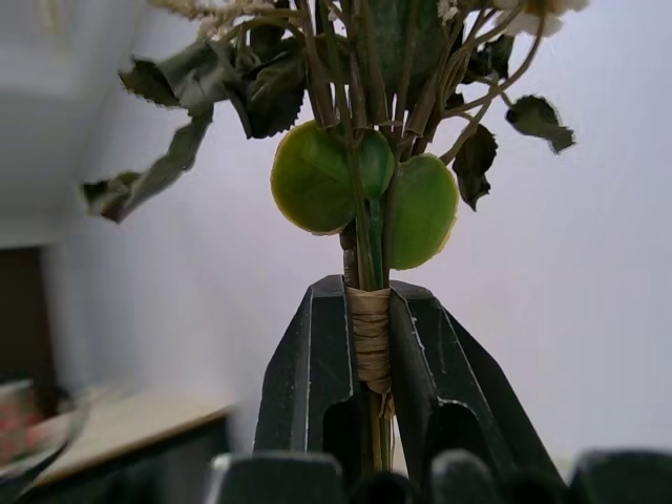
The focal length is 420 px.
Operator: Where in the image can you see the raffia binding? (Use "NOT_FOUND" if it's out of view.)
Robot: column 368, row 335
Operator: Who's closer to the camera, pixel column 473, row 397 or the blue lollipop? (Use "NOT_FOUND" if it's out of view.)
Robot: NOT_FOUND
